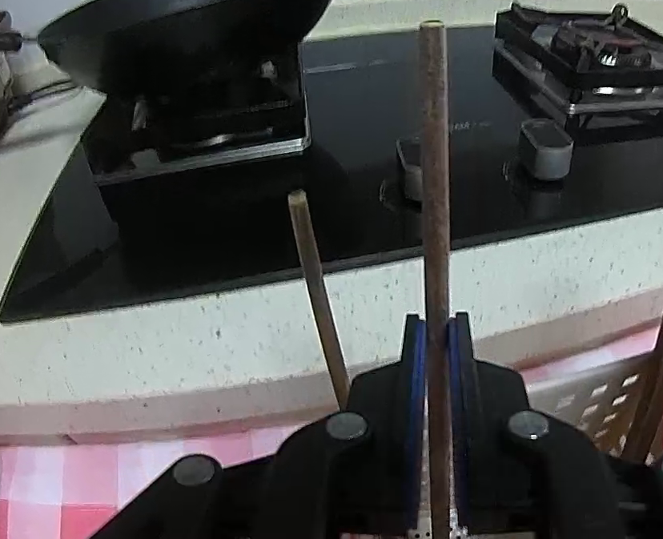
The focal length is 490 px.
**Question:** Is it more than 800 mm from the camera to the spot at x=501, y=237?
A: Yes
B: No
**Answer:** B: No

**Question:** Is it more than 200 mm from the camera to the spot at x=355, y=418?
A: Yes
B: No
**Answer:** B: No

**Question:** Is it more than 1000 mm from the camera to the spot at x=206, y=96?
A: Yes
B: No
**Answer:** B: No

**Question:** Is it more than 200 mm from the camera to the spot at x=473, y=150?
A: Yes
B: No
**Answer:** A: Yes

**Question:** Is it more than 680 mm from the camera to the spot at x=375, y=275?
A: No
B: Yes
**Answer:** A: No

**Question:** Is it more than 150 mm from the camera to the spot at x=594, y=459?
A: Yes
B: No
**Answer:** B: No

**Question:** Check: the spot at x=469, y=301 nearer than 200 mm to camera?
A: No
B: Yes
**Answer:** A: No

